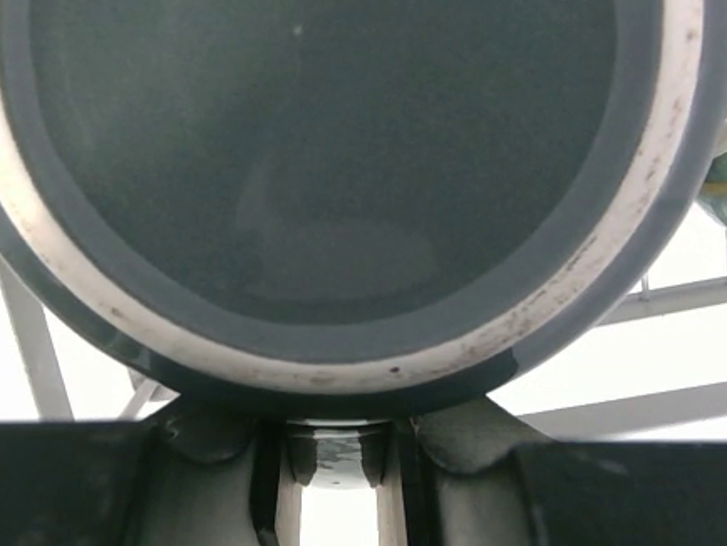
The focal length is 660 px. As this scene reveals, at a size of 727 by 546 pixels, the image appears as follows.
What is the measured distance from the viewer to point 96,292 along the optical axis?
76mm

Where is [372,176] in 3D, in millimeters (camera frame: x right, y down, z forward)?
(1, -11, 74)

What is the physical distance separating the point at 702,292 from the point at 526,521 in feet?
0.649

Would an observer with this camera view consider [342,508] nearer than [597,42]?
No

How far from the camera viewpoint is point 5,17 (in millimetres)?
67

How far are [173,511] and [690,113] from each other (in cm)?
6.3

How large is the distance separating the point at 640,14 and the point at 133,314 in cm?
6.5

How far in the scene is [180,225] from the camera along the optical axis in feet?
0.248

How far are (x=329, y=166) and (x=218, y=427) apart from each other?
0.108ft

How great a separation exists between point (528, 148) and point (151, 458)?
5.3 centimetres

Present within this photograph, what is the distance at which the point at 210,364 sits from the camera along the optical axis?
0.256 feet

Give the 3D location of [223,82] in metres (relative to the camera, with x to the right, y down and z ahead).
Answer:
(-0.016, -0.021, 0.072)

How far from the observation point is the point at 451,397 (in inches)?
3.13

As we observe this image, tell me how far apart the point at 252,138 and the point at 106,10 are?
21 millimetres

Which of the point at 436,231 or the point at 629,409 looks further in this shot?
the point at 629,409

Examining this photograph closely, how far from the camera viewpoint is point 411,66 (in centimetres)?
7.0

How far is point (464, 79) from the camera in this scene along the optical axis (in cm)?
7.0

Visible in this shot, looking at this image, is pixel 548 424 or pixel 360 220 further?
pixel 548 424

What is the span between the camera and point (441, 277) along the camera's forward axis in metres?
0.076

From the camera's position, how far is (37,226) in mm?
74

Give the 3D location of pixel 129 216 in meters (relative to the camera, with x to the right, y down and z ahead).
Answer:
(-0.028, -0.007, 0.075)
